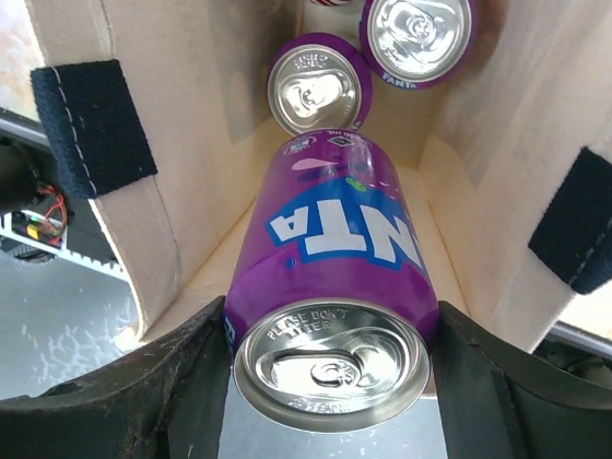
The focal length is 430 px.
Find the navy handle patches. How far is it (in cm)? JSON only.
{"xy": [93, 126], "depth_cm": 12.9}
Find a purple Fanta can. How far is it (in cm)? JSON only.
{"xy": [330, 259], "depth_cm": 11.1}
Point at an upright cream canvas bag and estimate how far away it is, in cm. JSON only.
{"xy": [514, 128], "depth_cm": 22.1}
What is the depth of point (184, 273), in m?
0.18
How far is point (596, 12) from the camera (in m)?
0.17
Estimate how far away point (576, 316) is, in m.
0.42
